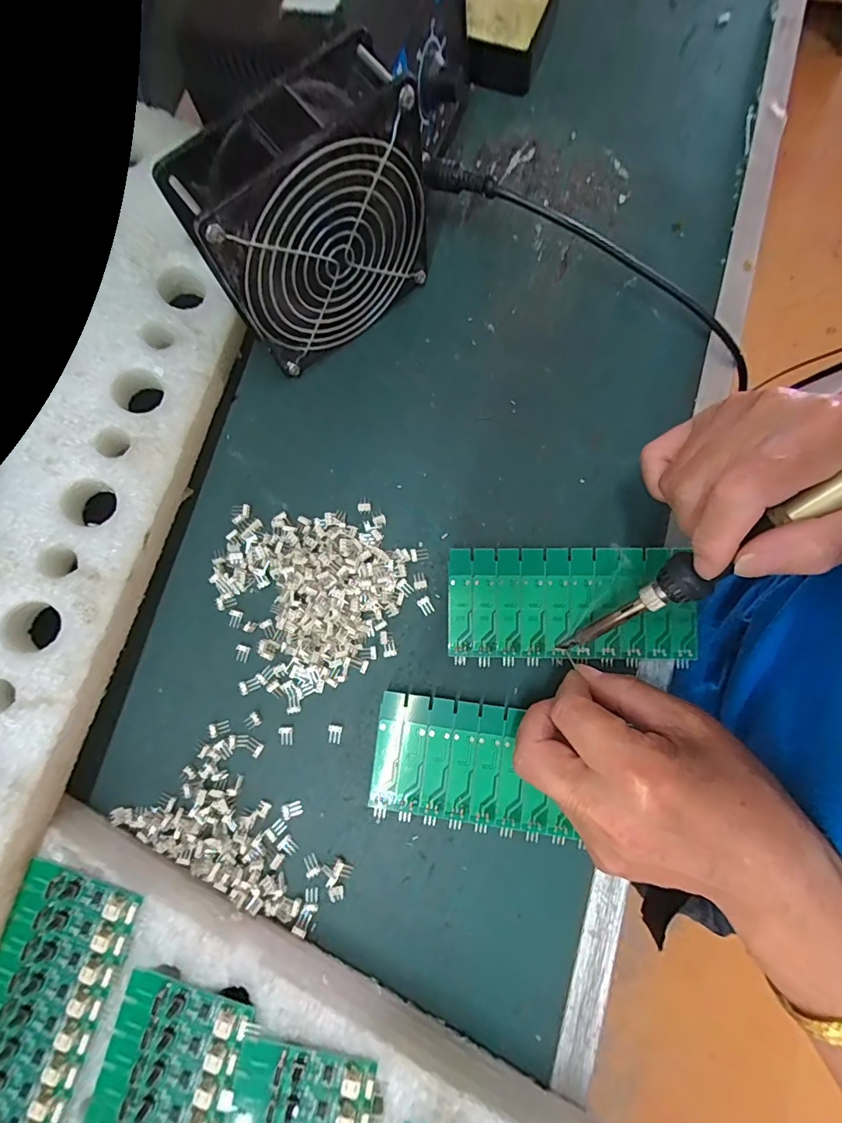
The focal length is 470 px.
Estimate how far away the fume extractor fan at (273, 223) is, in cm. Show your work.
Opposite edges: (191, 239), (415, 84)
Actual span: about 15.3 cm
Span in the image = sqrt((415 - 191)^2 + (239 - 84)^2) = 272 px
Distance = focal length * actual span / span in the image = 470 * 15.3 / 272 = 26.4 cm
